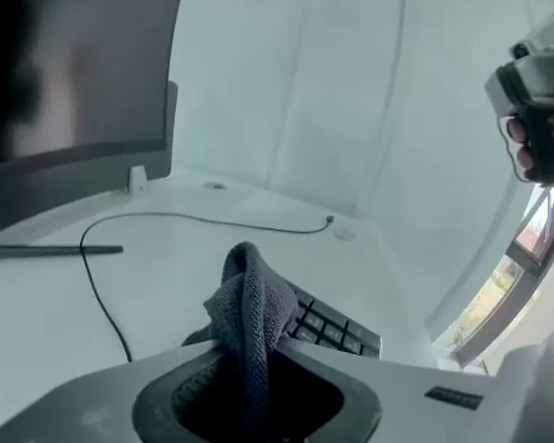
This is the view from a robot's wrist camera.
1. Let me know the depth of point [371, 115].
Roughly 50.6 cm.
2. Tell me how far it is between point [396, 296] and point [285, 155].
Just about 48.5 cm.
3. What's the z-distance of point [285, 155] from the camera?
Estimated at 58.8 cm.
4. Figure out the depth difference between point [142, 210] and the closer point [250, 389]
Estimated 22.1 cm.
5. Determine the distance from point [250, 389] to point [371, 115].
It's about 65.4 cm.
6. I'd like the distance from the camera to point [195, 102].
58.9 cm or so.
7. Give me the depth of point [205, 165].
Roughly 64.6 cm from the viewpoint.
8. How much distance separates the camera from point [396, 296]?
Somewhere near 25.6 cm.
